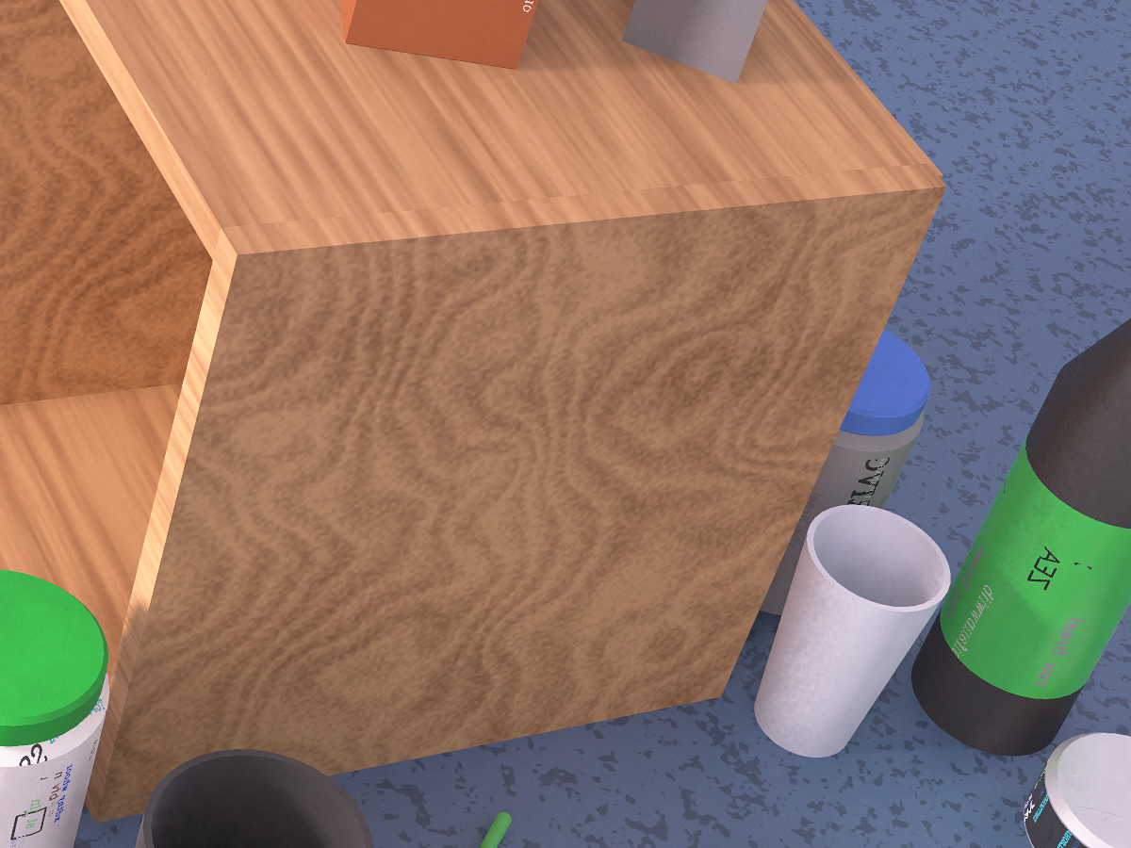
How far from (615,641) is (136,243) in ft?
0.922

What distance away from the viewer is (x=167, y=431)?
1326 millimetres

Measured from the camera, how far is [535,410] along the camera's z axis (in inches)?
43.53

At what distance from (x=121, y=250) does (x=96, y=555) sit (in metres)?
0.139

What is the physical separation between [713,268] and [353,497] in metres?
0.165

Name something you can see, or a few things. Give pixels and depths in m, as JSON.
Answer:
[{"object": "cup", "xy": [845, 629], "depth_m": 1.240}]

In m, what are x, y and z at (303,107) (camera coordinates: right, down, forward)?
(-0.097, -0.117, 1.050)

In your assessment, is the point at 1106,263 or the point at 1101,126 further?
the point at 1101,126

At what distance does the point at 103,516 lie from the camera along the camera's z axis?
4.172 feet

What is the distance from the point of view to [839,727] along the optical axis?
1.287 metres

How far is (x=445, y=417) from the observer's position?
108.3 centimetres

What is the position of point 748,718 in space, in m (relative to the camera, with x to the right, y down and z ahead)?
(0.085, 0.136, 1.309)

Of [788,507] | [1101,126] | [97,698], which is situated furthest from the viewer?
[1101,126]

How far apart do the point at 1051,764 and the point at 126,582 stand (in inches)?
16.75

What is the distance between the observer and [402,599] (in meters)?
1.150

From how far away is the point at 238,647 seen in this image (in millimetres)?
1122

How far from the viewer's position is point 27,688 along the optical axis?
1.013 metres

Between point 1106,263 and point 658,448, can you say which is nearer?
point 658,448
